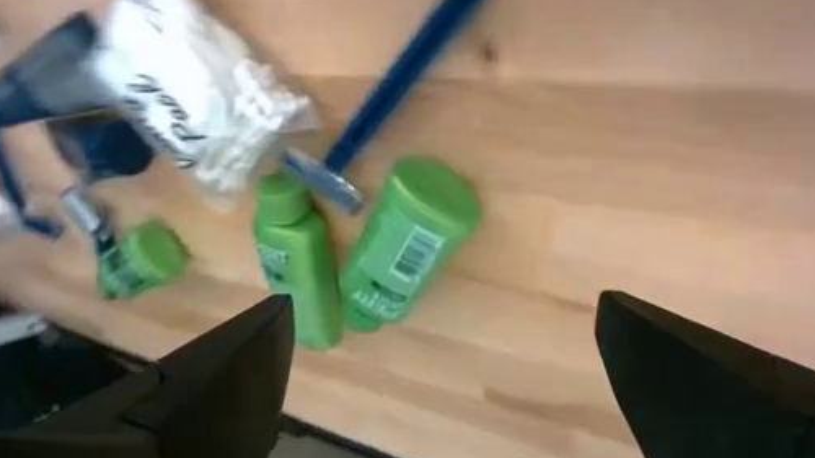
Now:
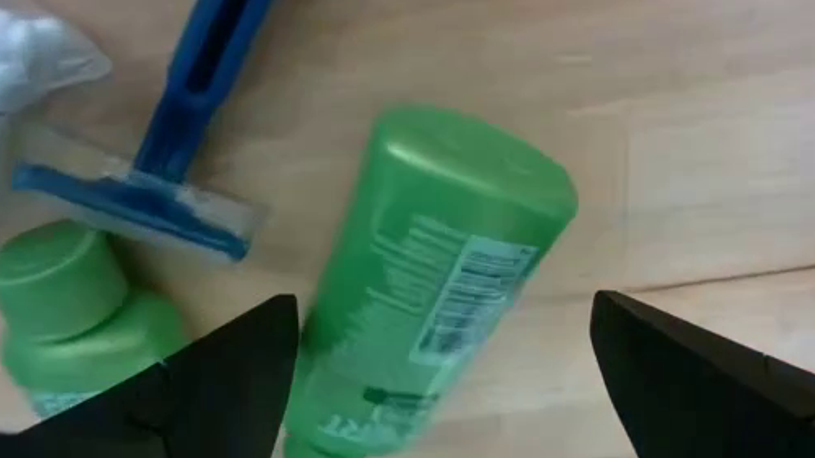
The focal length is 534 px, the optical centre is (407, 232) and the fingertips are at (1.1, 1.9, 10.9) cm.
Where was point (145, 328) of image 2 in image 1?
[311, 230]
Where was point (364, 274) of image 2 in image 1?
[375, 227]
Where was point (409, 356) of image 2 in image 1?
[389, 270]
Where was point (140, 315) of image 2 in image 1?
[310, 224]
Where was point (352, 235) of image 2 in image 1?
[377, 210]
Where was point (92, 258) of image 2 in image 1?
[298, 195]
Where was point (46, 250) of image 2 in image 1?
[282, 185]
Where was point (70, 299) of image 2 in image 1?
[285, 209]
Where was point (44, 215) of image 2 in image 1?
[285, 170]
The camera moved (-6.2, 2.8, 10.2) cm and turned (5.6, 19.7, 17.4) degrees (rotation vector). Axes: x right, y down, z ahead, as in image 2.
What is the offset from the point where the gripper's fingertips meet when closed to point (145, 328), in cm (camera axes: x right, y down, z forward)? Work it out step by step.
Same point in image 1: (311, 230)
Lens distortion: small, but the point shifts too little to triangulate reliably
Depth by eye ≈ 11.4 cm
Right of the camera = (x - centre x) * depth / focal length = (145 - 407) * 11.4 / 534 = -5.6 cm
Down from the camera = (y - centre y) * depth / focal length = (328 - 232) * 11.4 / 534 = 2.0 cm
From the fingertips = (right, down, depth) - fingertips = (-5.6, 2.0, 11.4) - (1.1, 1.9, 10.9) = (-6.7, 0.1, 0.5) cm
Between the fingers? no
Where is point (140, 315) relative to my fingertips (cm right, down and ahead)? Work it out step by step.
Same point in image 1: (310, 224)
Lens distortion: small, but the point shifts too little to triangulate reliably
Depth by eye ≈ 11.5 cm
Right of the camera = (x - centre x) * depth / focal length = (140 - 407) * 11.5 / 534 = -5.8 cm
Down from the camera = (y - centre y) * depth / focal length = (315 - 232) * 11.5 / 534 = 1.8 cm
From the fingertips = (right, down, depth) - fingertips = (-5.8, 1.8, 11.5) - (1.1, 1.9, 10.9) = (-6.9, -0.1, 0.6) cm
Between the fingers? no
